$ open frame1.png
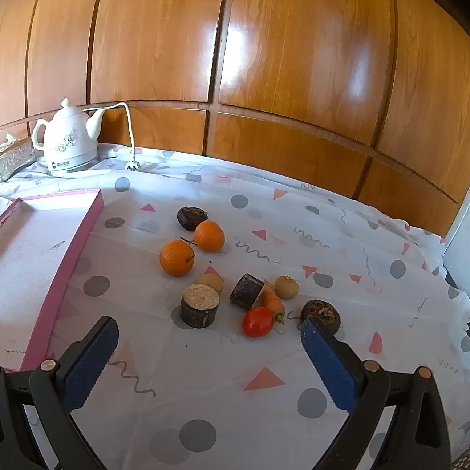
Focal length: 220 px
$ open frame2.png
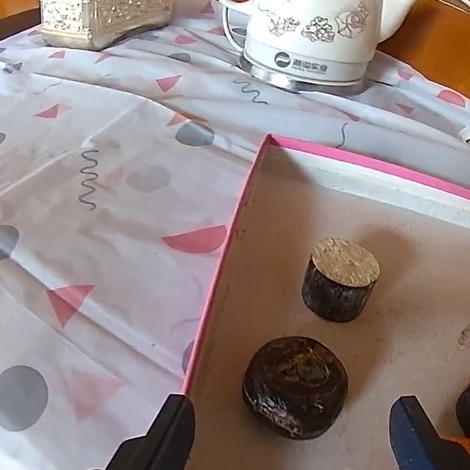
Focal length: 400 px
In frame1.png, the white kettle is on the left.
